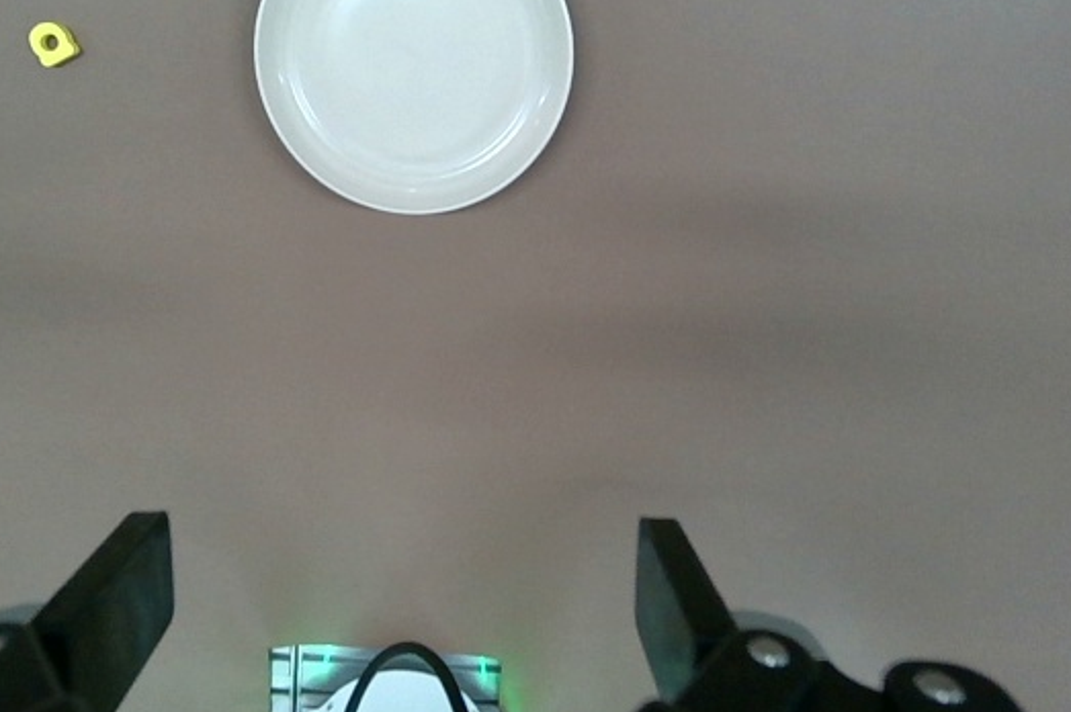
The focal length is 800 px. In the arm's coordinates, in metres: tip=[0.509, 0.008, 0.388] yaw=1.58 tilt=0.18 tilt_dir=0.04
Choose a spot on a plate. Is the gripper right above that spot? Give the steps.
Plate: pixel (414, 27)
Spot straight below the gripper: (438, 171)
Error right in the image: about -0.014 m
Error up in the image: about 0.094 m
Image right, in the arm's axes = (cos(yaw), sin(yaw)) = (cos(1.58), sin(1.58)) = (-0.009, 1.000)
Image up, in the arm's axes = (-sin(yaw), cos(yaw)) = (-1.000, -0.009)
Move = error right * image right + error up * image up = -0.014 * (-0.009, 1.000) + 0.094 * (-1.000, -0.009) = (-0.094, -0.015) m
New position = tip + move = (0.509, 0.008) + (-0.094, -0.015) = (0.415, -0.007) m
Distance to move = sqrt((-0.094)^2 + (-0.015)^2) = 0.095 m
Lined up (within 0.02 m)? 0.095 >= 0.02, so no
